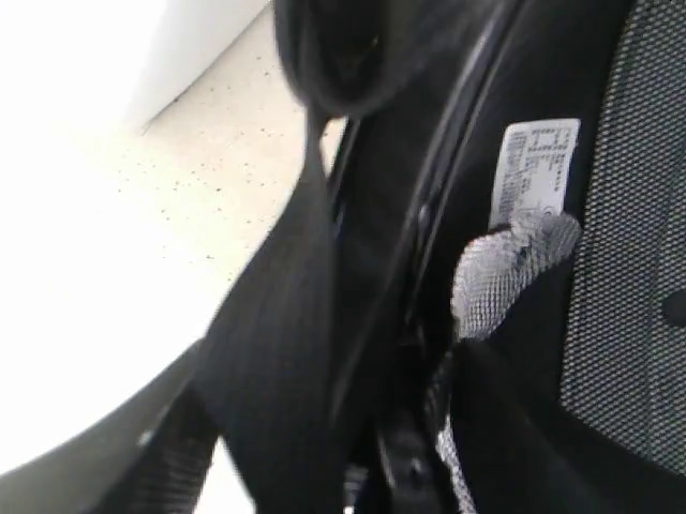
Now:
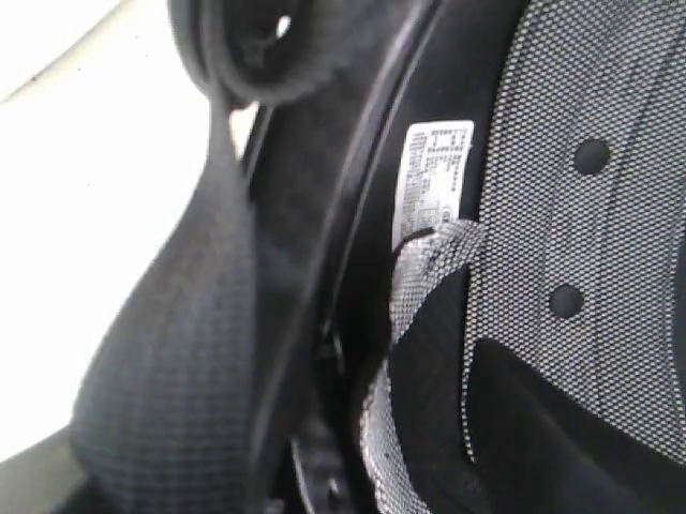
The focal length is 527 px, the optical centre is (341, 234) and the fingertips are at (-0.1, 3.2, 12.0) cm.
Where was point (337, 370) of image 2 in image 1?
[420, 357]
